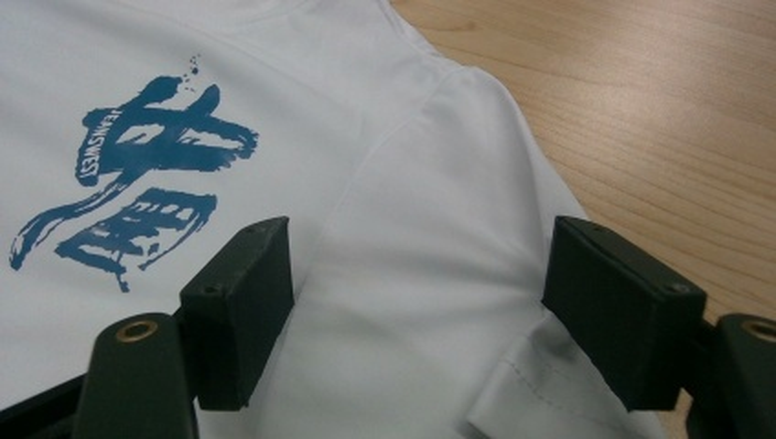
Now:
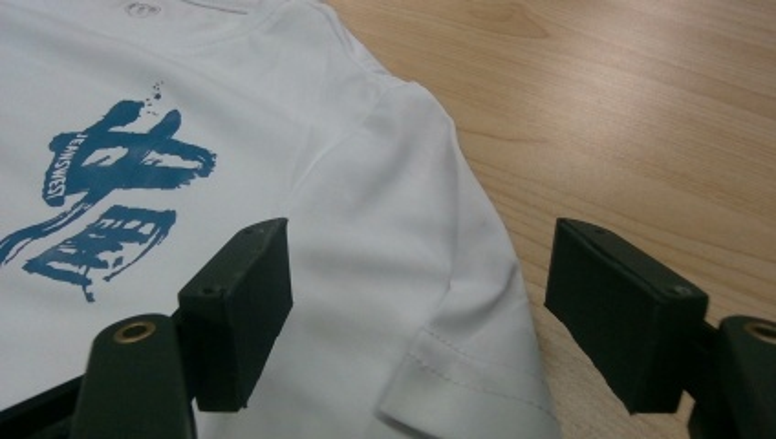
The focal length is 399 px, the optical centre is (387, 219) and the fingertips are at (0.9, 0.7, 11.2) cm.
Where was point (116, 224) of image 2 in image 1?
[152, 207]
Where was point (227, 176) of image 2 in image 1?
[271, 158]
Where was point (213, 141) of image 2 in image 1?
[254, 120]
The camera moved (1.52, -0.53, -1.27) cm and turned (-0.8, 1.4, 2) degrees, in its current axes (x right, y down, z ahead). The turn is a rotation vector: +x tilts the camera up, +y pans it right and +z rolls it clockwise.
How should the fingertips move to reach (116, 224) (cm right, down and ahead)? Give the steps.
In image 1: (152, 207)
Lens distortion: small
Corrected for the turn = (152, 207) rotated by (0.8, -1.4, -2) degrees = (138, 210)
Disparity in x = 138 − 116 = 22 px
Pixels from centre = 138 − 387 = -249 px
Depth = (focal length × move right − pixels from centre × move ahead) ÷ disparity = (399 × 1.52 − (-249) × (-1.27)) ÷ 22 = (606.48 − 316.23) ÷ 22 = 290.25 ÷ 22 = 13.2 cm
Right of the camera = (x − centre x) × depth ÷ focal length = (116 − 387) × 13.2 ÷ 399 = -9.0 cm
Down from the camera = (y − centre y) × depth ÷ focal length = (224 − 219) × 13.2 ÷ 399 = 0.2 cm
From the fingertips = (right, down, depth) − fingertips = (-9.0, 0.2, 13.2) − (0.9, 0.7, 11.2) = (-9.9, -0.5, 2.0) cm
Between the fingers? no
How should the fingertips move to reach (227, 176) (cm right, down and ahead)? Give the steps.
In image 1: (271, 158)
Lens distortion: small
Corrected for the turn = (271, 158) rotated by (0.8, -1.4, -2) degrees = (258, 156)
Disparity in x = 258 − 227 = 31 px
Pixels from centre = 258 − 387 = -129 px
Depth = (focal length × move right − pixels from centre × move ahead) ÷ disparity = (399 × 1.52 − (-129) × (-1.27)) ÷ 31 = (606.48 − 163.83) ÷ 31 = 442.65 ÷ 31 = 14.3 cm
Right of the camera = (x − centre x) × depth ÷ focal length = (227 − 387) × 14.3 ÷ 399 = -5.7 cm
Down from the camera = (y − centre y) × depth ÷ focal length = (176 − 219) × 14.3 ÷ 399 = -1.5 cm
From the fingertips = (right, down, depth) − fingertips = (-5.7, -1.5, 14.3) − (0.9, 0.7, 11.2) = (-6.6, -2.2, 3.1) cm
Between the fingers? no
